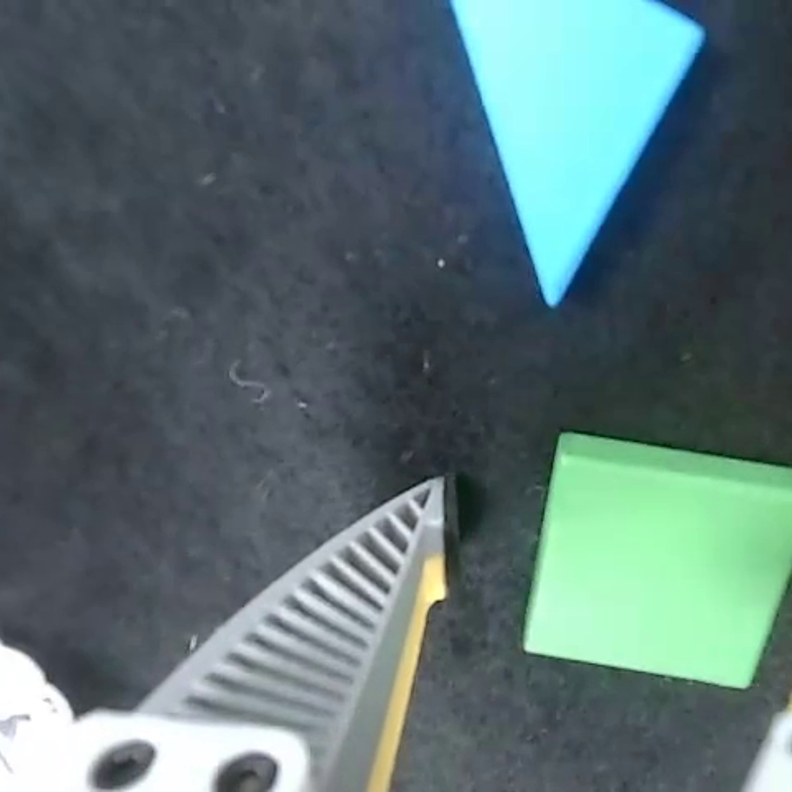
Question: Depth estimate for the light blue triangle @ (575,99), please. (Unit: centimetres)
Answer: Approximately 8.2 centimetres

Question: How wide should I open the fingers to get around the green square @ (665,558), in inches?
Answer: Approximately 1.4 inches

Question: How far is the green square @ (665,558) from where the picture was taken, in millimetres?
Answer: Approximately 104 millimetres

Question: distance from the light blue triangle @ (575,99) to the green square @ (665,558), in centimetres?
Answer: Approximately 6.1 centimetres

